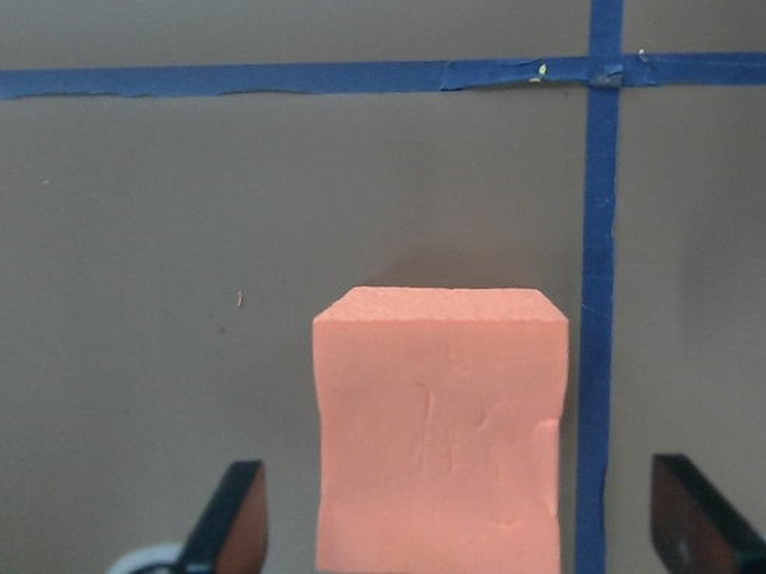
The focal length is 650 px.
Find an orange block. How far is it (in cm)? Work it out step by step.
Location: (441, 381)
Edges: (321, 430), (557, 430)
Size in the image = 557 - 321 = 236 px
Physical size ≈ 5.5 cm
Distance from the camera = focal length · physical size / size in the image = 650 · 5.5 / 236 = 15.1 cm
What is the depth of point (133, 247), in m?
0.217
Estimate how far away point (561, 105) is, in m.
0.202
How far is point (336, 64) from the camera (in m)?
0.208
